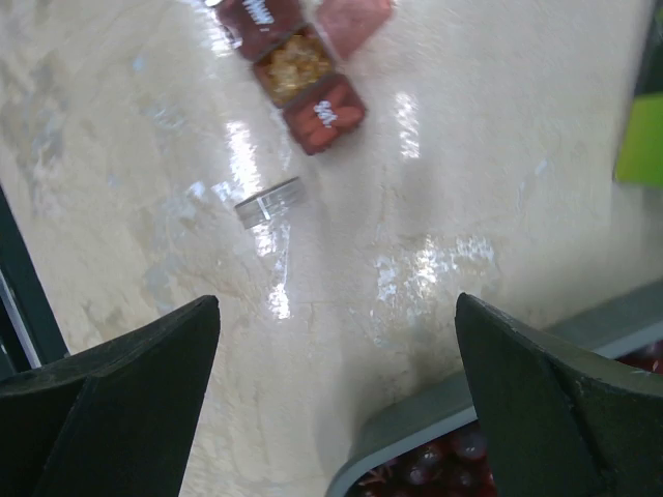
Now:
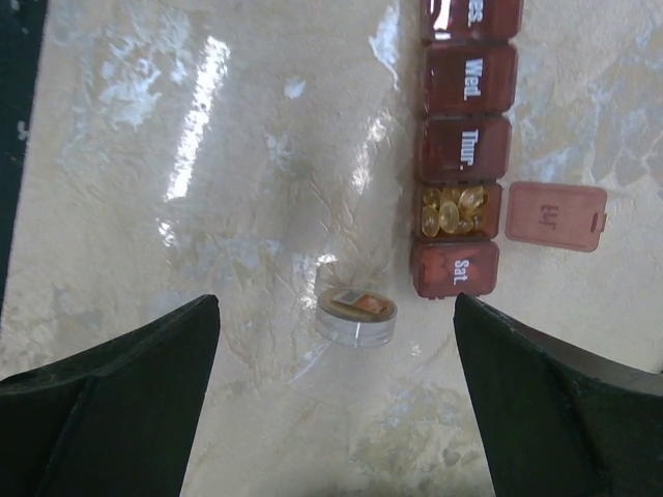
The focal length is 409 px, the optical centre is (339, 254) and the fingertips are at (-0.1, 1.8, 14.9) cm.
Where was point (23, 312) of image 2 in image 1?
[75, 334]
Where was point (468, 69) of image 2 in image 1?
out of view
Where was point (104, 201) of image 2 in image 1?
[74, 224]
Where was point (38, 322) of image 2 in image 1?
[88, 337]
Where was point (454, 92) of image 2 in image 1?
out of view
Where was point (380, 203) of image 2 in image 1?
[249, 105]
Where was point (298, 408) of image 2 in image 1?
[301, 317]
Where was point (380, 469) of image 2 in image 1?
[410, 342]
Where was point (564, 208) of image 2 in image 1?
out of view
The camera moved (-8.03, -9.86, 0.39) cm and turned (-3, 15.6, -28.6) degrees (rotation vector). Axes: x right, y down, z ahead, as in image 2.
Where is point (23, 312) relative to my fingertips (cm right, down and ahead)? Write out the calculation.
In image 1: (75, 334)
Lens distortion: small
Corrected for the turn = (75, 334) rotated by (3, -15.6, 28.6) degrees = (-121, 127)
Shift in y = 127 - 312 = -185 px
Pixels from centre = 127 - 254 = -127 px
Depth = (focal length * move down - pixels from centre * move ahead) / shift = (409 * (-9.86) - (-127) * 0.39) / (-185) = (-4032.74 - (-49.53)) / (-185) = -3983.21 / (-185) = 21.5 cm
Right of the camera: about -16.9 cm
Down from the camera: about 3.1 cm
Offset = (right, down, depth) - fingertips = (-16.9, 3.1, 21.5) - (-0.1, 1.8, 14.9) = (-16.8, 1.3, 6.6) cm
Would the fingertips close on that exact spot? no
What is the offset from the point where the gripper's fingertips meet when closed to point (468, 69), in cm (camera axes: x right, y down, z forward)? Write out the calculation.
In image 1: out of view, so can't triangulate
Depth by eye: about 16.6 cm
Right of the camera = (x - centre x) * depth / focal length = (468 - 339) * 16.6 / 409 = 5.2 cm
Down from the camera = (y - centre y) * depth / focal length = (69 - 254) * 16.6 / 409 = -7.5 cm
Offset = (right, down, depth) - fingertips = (5.2, -7.5, 16.6) - (-0.1, 1.8, 14.9) = (5.3, -9.3, 1.7) cm
Would the fingertips close on that exact spot? no
